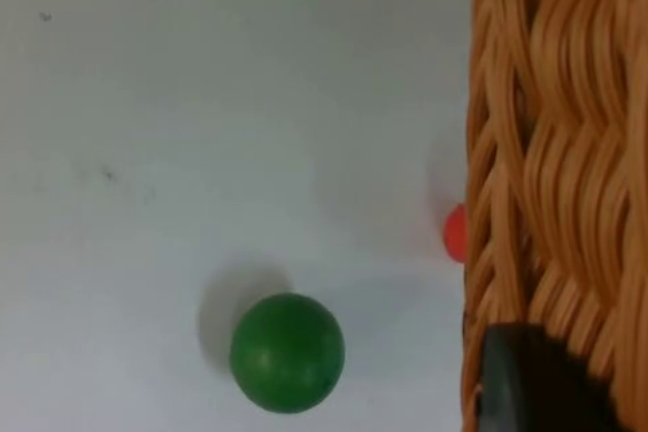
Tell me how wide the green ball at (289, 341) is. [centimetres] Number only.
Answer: 4.2
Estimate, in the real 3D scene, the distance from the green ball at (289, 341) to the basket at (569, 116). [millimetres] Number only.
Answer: 207
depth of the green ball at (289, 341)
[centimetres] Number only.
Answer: 30.2
